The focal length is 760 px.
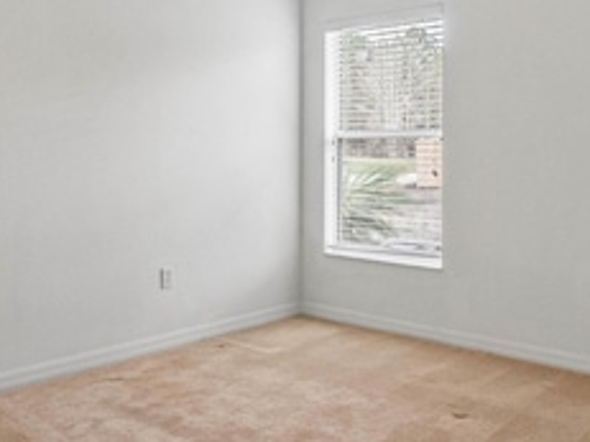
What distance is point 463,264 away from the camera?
4319 millimetres

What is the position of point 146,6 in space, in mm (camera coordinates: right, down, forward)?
(-807, -1175, 4021)

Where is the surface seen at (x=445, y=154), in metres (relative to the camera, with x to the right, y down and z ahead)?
(0.87, -0.40, 4.35)

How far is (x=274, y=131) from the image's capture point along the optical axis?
4.86 metres

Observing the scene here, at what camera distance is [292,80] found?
16.3 feet

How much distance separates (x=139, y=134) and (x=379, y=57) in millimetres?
1629

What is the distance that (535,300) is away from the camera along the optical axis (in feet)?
13.2

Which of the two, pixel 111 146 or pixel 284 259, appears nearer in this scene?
pixel 111 146

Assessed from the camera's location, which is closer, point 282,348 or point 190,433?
point 190,433

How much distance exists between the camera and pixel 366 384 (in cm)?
370

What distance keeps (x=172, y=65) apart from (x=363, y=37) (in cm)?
132

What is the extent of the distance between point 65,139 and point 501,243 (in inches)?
92.8

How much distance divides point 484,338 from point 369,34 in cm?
198

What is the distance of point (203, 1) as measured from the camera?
4317 millimetres

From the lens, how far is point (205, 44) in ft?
14.3

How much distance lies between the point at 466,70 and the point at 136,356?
2.39 m

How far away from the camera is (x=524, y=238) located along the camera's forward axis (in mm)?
4044

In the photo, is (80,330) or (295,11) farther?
(295,11)

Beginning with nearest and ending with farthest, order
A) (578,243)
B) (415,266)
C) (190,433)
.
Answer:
(190,433), (578,243), (415,266)

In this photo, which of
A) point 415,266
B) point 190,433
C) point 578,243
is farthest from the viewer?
point 415,266

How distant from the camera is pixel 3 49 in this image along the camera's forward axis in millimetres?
3426

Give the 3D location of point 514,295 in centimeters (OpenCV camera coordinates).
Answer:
(118, 38, 411)

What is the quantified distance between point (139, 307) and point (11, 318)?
2.42ft
